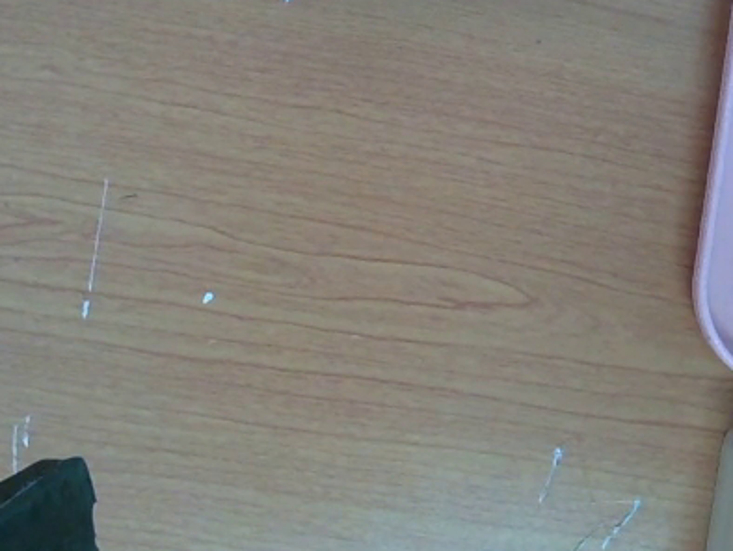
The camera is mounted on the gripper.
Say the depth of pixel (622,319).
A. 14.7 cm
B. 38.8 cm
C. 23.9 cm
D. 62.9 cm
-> C
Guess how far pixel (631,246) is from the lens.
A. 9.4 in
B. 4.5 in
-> A
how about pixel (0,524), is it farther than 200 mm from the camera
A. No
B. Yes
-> A
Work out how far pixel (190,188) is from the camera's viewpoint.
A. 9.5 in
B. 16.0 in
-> A
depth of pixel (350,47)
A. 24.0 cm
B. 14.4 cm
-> A
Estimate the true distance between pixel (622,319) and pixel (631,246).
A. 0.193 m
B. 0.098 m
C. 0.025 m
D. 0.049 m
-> C
